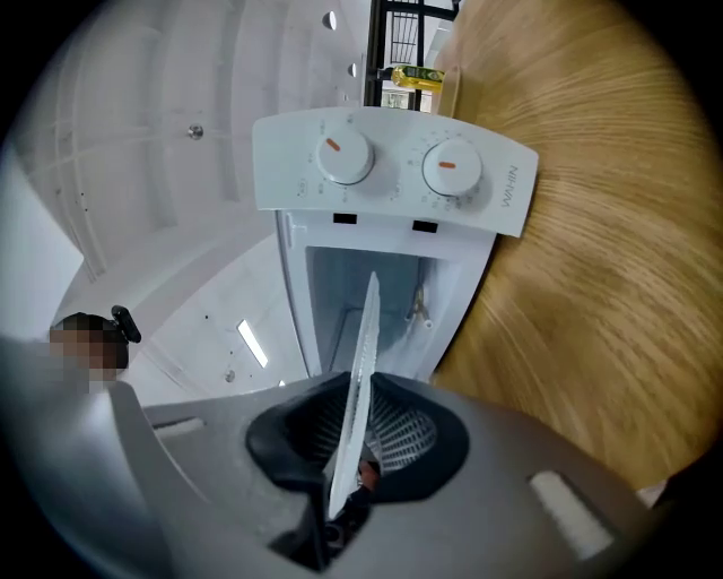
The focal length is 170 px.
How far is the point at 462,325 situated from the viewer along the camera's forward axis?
227mm

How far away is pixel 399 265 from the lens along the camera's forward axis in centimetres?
46.7

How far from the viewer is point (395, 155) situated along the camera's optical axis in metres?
0.099

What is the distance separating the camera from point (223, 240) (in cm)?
120.5

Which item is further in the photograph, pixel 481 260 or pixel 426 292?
pixel 426 292

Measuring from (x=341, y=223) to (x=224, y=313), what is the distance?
361.2 centimetres

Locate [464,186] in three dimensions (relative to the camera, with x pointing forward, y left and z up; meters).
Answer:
(0.095, -0.070, 0.069)

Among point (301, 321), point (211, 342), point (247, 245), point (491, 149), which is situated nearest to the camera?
point (491, 149)

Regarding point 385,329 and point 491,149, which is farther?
point 385,329

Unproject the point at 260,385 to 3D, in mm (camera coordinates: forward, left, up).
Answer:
(3427, 2458, -2365)

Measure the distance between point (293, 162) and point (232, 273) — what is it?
3631 millimetres

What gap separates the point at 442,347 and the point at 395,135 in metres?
0.261

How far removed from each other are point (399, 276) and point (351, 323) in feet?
0.649

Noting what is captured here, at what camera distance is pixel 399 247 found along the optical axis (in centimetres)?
17.0

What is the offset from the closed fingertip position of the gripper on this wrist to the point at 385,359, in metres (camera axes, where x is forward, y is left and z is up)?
(0.305, -0.068, -0.130)

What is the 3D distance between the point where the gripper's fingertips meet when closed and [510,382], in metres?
0.150

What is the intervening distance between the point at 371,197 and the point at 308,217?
76mm

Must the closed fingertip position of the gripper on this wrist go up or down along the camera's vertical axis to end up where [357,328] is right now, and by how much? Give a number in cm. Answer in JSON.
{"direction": "down", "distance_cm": 6.9}

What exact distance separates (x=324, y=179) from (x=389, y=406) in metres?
0.159

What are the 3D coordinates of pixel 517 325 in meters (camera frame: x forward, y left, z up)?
(0.123, -0.144, -0.035)

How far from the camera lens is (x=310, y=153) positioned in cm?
10.5

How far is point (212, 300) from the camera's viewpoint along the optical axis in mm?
2430

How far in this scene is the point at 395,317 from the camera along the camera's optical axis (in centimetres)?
51.5

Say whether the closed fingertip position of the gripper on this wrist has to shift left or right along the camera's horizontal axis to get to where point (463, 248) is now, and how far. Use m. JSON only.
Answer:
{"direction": "right", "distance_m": 0.113}

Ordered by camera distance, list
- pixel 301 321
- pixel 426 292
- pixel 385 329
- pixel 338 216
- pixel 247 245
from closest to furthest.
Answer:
pixel 338 216 < pixel 301 321 < pixel 426 292 < pixel 385 329 < pixel 247 245

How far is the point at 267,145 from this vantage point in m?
0.101

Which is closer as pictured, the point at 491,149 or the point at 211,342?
the point at 491,149
